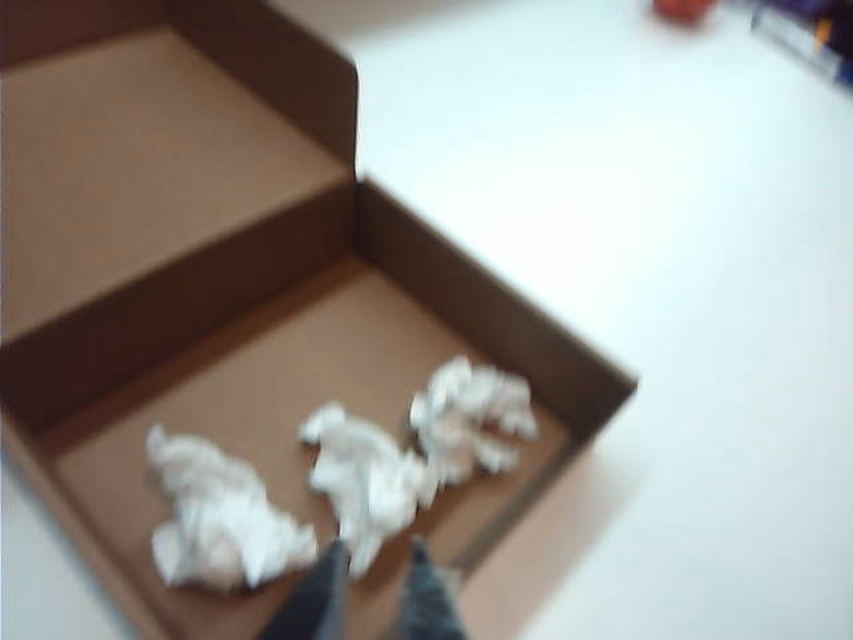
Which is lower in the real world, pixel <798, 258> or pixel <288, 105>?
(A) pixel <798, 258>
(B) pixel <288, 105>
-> (A) pixel <798, 258>
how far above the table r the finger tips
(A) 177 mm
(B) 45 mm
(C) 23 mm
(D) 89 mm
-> (A) 177 mm
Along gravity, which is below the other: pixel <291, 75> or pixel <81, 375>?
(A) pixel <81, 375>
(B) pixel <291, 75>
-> (A) pixel <81, 375>
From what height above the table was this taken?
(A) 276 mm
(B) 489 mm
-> (A) 276 mm
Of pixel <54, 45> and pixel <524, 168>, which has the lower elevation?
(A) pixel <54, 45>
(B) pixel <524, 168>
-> (B) pixel <524, 168>
